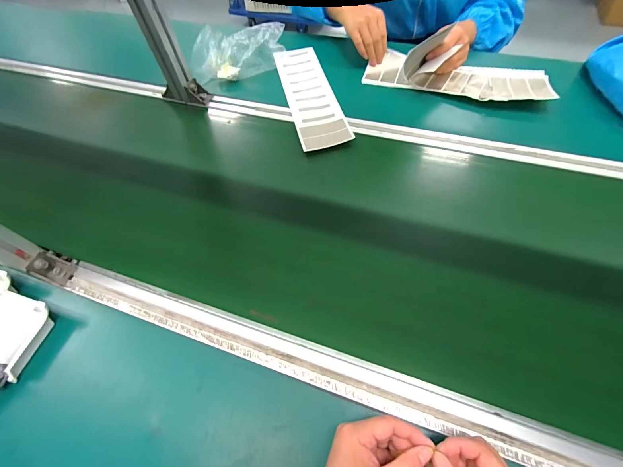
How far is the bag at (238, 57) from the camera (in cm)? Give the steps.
Edges: (191, 55), (285, 50)
Actual size ≈ 21.6 cm
Size in pixels = √((285 - 191)² + (55 - 50)²) = 94 px
Focal length ≈ 310 px
Distance from the camera = focal length · actual size / size in pixels = 310 · 21.6 / 94 = 71.2 cm
